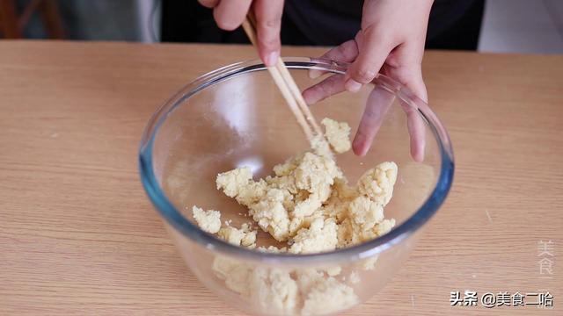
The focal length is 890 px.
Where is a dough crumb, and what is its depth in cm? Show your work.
Position in the image: (337, 135)
Edges: (327, 118), (346, 151)
Apparent size = √((346 - 327)² + (151 - 118)²) = 38 px
Actual size ≈ 3.3 cm
Distance = focal length × actual size / apparent size = 890 × 3.3 / 38 = 77.3 cm
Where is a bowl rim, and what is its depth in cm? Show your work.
Position in the image: (294, 257)
Edges: (138, 157), (452, 178)
Apparent size = √((452 - 138)² + (178 - 157)²) = 315 px
Actual size ≈ 22.1 cm
Distance = focal length × actual size / apparent size = 890 × 22.1 / 315 = 62.4 cm
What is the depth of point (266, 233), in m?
0.71
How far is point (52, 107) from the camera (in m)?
0.83
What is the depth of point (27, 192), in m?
0.75
